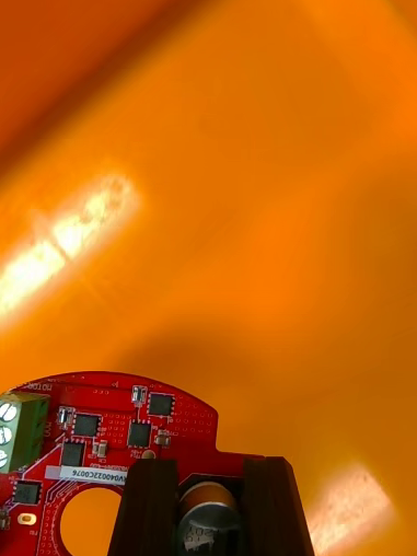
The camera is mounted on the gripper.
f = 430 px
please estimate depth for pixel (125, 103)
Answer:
0.151 metres.
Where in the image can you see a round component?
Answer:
(210, 533)
